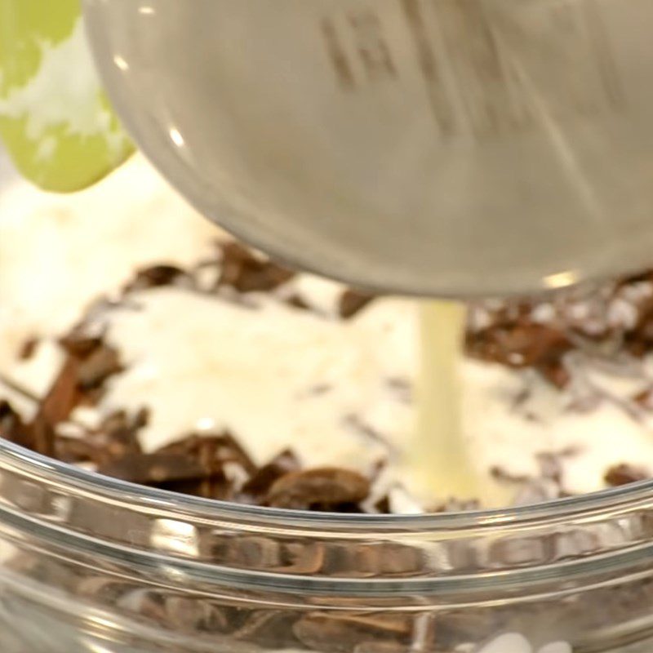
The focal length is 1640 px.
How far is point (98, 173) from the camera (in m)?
0.37
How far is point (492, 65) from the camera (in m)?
0.29
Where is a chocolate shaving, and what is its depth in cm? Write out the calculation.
Pixel: (153, 468)
Endpoints: (97, 469), (204, 468)
Size in pixels = √((204 − 97)² + (469 − 468)²) = 107 px
True size ≈ 2.2 cm
Distance from the camera = focal length × true size ÷ size in pixels = 1640 × 2.2 ÷ 107 = 33.7 cm
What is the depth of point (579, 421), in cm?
36.7
